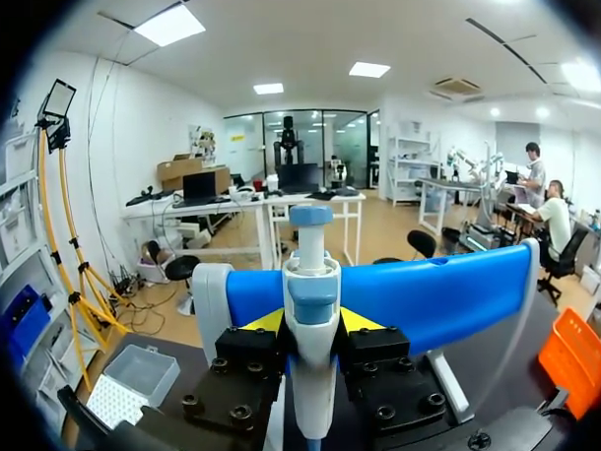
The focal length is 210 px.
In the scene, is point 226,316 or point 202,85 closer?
point 226,316

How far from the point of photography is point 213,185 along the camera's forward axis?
1.751 meters

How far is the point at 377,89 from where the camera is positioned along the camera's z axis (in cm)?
365.4

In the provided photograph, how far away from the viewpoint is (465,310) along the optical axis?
0.107 m

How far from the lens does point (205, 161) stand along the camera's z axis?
4.063 meters

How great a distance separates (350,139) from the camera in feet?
17.465

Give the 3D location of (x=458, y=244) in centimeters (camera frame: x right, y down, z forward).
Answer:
(203.0, 23.4, 213.2)

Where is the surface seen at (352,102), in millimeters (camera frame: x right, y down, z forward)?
(1361, -3358, 4878)

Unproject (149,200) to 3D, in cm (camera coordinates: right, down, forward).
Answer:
(-143.0, -24.7, 159.1)

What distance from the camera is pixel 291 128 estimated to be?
284.3cm

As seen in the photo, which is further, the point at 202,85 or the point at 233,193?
the point at 202,85

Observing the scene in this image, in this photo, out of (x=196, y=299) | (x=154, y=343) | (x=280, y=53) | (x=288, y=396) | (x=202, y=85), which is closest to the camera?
(x=196, y=299)

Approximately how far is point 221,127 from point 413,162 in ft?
15.827

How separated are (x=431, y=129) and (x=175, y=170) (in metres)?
5.071

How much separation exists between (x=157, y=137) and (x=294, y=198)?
248.4 cm

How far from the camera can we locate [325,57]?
7.899 feet

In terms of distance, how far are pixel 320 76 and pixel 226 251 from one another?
3503mm

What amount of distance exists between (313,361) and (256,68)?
149.76 inches

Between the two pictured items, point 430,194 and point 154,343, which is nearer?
point 154,343

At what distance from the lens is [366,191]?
17.429 feet

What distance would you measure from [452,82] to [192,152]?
16.274 ft

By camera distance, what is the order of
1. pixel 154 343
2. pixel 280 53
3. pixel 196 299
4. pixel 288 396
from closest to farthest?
pixel 196 299 → pixel 288 396 → pixel 154 343 → pixel 280 53

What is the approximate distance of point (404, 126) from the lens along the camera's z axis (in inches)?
149.48
